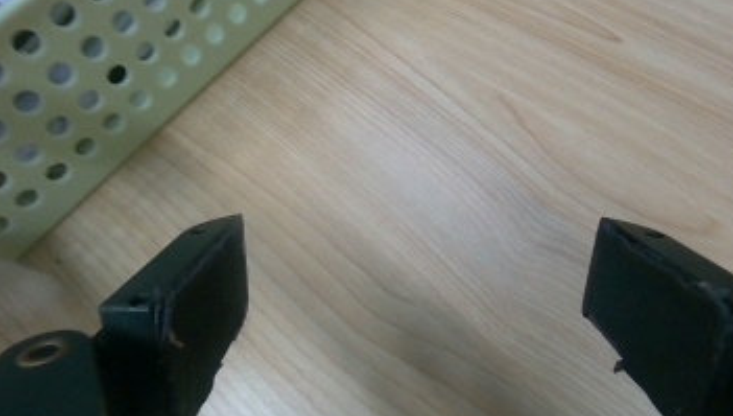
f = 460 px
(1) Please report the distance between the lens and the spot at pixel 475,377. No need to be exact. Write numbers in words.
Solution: sixteen centimetres
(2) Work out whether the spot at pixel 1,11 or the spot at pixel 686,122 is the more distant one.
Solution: the spot at pixel 686,122
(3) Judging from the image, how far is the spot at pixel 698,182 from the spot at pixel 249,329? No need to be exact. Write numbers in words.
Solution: eighteen centimetres
